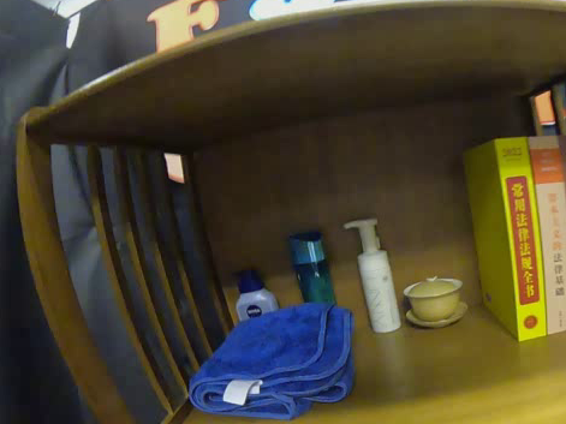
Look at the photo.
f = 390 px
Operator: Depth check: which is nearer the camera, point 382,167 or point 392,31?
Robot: point 392,31
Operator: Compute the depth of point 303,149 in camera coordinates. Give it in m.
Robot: 0.663 metres
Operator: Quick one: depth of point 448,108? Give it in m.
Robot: 0.608 metres
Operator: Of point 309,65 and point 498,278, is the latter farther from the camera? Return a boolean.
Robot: true
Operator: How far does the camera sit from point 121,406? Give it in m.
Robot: 0.338 metres
